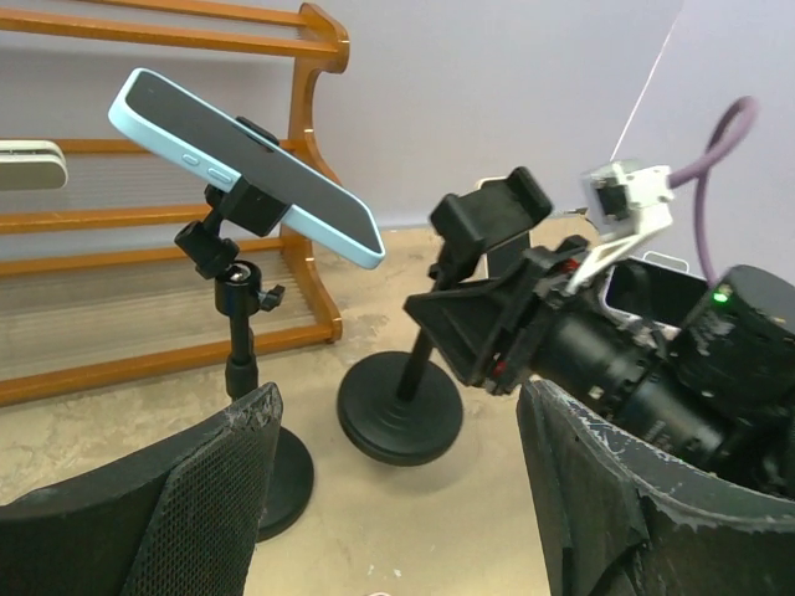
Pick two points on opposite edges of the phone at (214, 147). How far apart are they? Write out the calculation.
Physical span ~ 14.7 cm
Endpoints: (120, 92), (383, 248)
Span in pixels = sqrt((383 - 120)**2 + (248 - 92)**2) = 306 px
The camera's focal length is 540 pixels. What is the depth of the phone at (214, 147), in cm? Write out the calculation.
Depth = focal length * physical span / span in pixels = 540 * 14.7 / 306 = 25.9 cm
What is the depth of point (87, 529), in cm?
6.5
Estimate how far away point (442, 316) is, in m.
0.358
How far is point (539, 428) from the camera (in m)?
0.137
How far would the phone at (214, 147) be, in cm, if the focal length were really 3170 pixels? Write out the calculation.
Depth = focal length * physical span / span in pixels = 3170 * 14.7 / 306 = 152.3 cm
